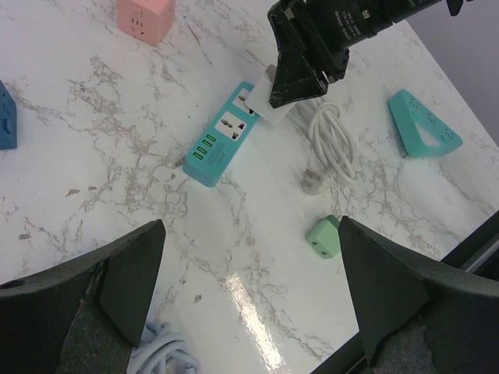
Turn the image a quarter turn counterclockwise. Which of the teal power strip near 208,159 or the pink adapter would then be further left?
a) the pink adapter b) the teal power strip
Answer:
a) the pink adapter
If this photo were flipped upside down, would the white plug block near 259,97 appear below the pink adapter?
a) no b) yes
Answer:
a) no
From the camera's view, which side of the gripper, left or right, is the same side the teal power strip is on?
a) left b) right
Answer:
a) left
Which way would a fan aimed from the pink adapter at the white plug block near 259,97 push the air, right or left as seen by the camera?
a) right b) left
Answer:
a) right
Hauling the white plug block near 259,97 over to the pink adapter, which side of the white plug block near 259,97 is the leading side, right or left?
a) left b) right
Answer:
a) left
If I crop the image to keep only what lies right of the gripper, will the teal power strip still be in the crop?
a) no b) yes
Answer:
a) no
